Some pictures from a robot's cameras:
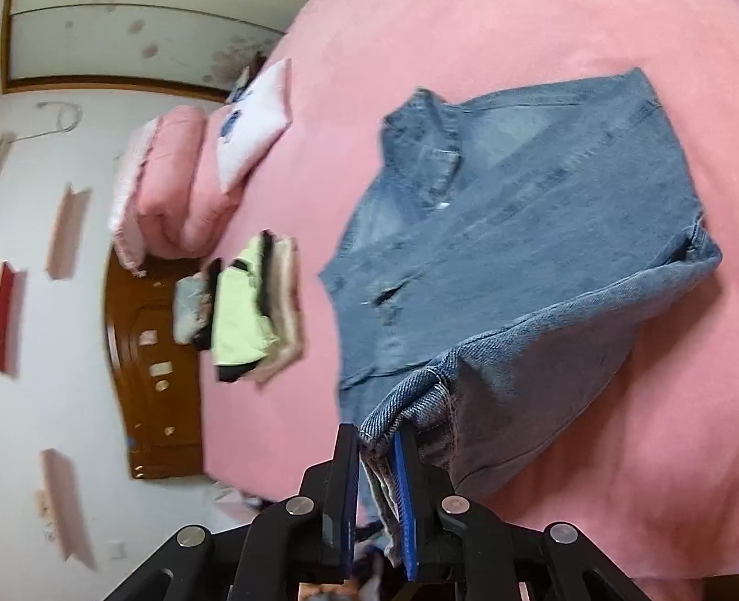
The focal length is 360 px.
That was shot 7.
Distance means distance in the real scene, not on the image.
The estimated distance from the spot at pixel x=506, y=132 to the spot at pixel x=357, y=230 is 38 centimetres.
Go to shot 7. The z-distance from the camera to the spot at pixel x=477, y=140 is 52 centimetres.
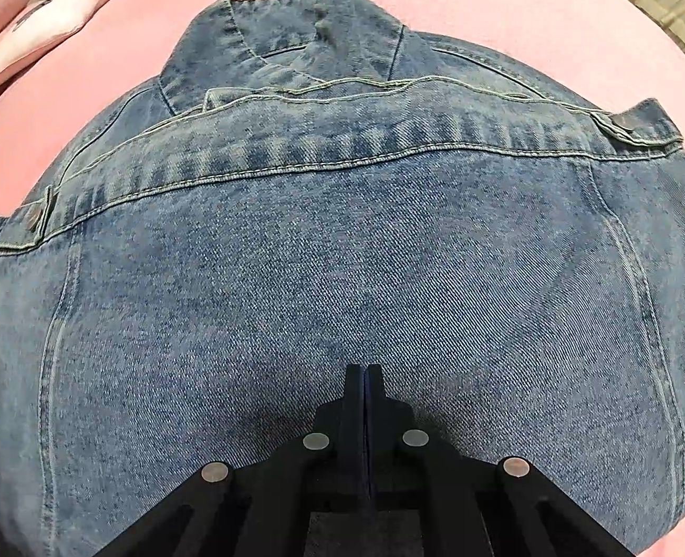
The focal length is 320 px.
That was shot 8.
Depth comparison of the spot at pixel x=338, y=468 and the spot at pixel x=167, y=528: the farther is the spot at pixel x=338, y=468.
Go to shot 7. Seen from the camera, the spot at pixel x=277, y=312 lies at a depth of 97 centimetres.
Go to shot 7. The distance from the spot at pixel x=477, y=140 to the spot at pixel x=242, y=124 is 120 centimetres.
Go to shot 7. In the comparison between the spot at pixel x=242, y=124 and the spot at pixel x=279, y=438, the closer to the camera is the spot at pixel x=279, y=438.
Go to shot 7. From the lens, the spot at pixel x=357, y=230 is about 74 centimetres away.
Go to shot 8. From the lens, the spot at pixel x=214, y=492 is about 6 centimetres away.
